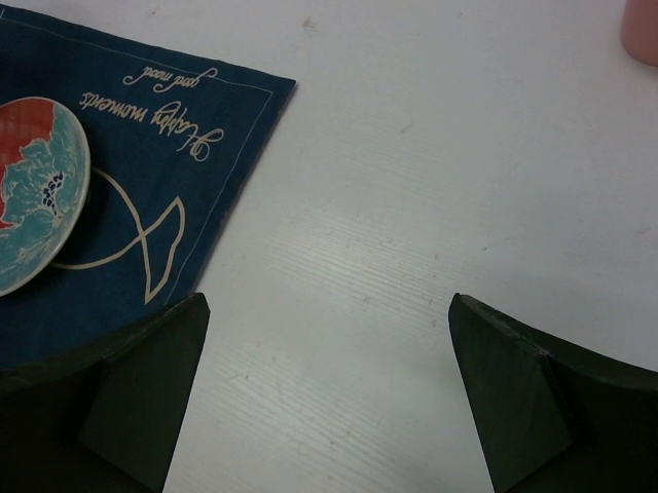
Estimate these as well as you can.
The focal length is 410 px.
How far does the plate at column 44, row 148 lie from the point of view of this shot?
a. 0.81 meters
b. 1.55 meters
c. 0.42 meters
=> c
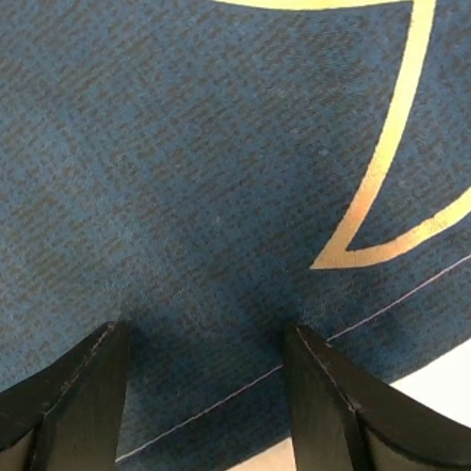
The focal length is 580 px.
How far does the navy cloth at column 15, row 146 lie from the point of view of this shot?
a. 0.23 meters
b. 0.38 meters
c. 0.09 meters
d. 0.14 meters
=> d
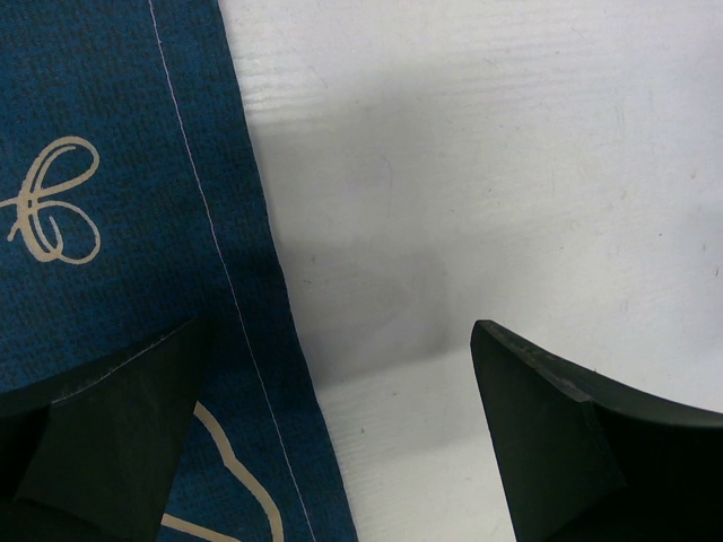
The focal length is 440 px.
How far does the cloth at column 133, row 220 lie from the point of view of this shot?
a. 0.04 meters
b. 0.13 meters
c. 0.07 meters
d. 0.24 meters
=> b
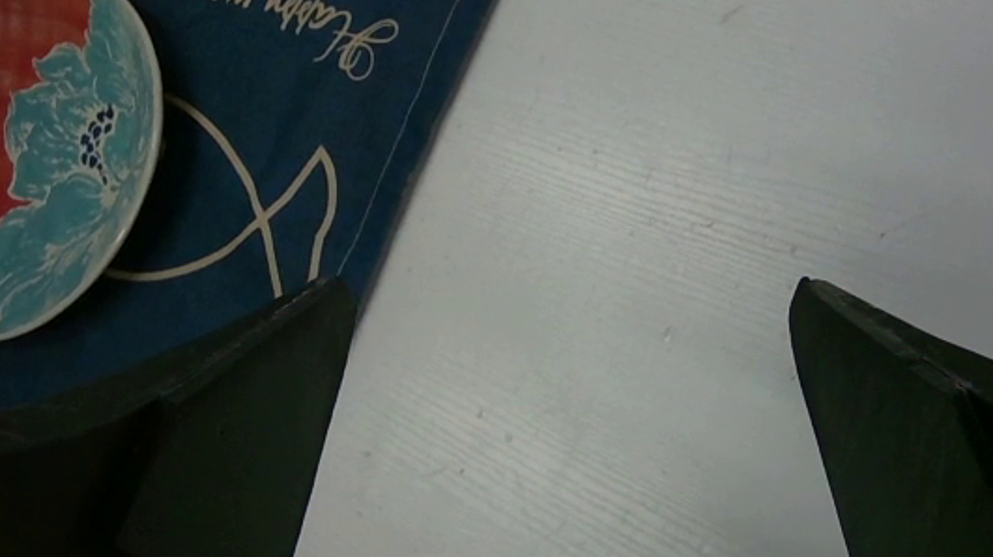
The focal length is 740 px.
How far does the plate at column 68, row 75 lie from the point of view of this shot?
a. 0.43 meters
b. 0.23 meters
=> a
